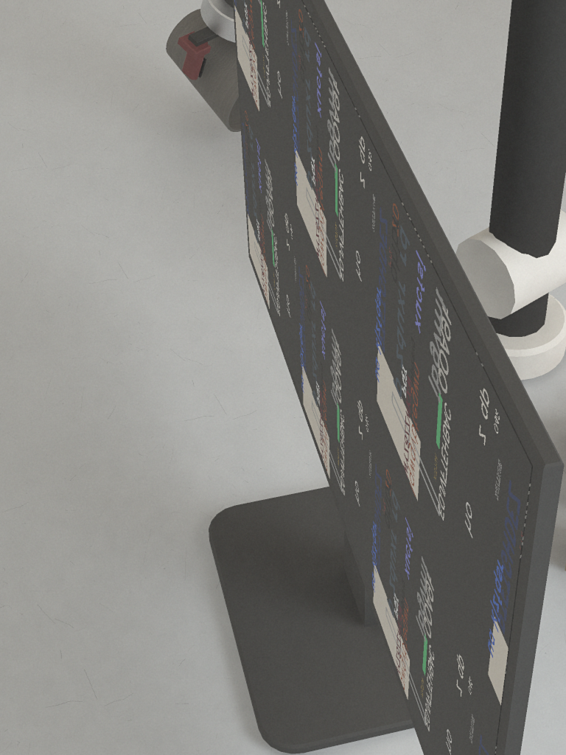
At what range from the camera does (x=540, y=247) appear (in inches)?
44.90

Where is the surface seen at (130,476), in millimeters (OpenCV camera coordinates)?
(-122, 79, 1153)

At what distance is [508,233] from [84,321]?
1.284 ft

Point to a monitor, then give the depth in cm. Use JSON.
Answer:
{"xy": [382, 432], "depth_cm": 79.6}

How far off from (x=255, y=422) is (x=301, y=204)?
0.320 metres

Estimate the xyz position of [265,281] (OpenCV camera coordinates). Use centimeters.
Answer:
(-1.3, -7.4, 111.8)

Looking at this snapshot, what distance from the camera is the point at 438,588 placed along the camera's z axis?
73.0cm

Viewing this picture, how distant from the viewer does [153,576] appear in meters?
1.080

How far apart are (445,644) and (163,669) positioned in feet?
1.096

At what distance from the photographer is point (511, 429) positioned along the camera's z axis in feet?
1.832

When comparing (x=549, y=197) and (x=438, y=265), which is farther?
(x=549, y=197)

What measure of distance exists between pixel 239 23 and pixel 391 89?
1.802ft

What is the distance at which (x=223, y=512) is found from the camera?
1.110 m

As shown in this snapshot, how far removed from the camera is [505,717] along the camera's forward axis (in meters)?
0.650

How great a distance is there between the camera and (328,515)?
110.5 centimetres

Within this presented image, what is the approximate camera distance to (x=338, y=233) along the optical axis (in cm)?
81.1

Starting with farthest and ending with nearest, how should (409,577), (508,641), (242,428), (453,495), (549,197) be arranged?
(242,428)
(549,197)
(409,577)
(453,495)
(508,641)

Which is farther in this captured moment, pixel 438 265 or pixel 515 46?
pixel 515 46
